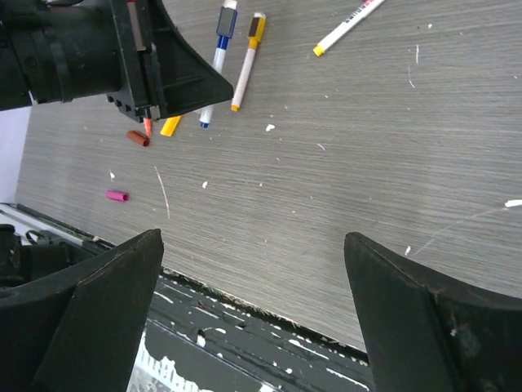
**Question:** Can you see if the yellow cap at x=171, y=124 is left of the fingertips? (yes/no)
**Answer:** Yes

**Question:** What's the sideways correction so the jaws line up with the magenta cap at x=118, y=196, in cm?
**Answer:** Left: 19.9 cm

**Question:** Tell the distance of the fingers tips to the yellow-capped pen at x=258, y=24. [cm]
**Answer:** Approximately 29.8 cm

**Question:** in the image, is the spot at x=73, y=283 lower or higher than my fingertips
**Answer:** Lower

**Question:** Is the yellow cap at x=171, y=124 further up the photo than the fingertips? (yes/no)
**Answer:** Yes

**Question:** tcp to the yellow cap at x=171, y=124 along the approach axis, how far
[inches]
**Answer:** Approximately 10.4 in

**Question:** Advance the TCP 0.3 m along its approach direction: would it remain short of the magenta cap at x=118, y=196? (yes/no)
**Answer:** No

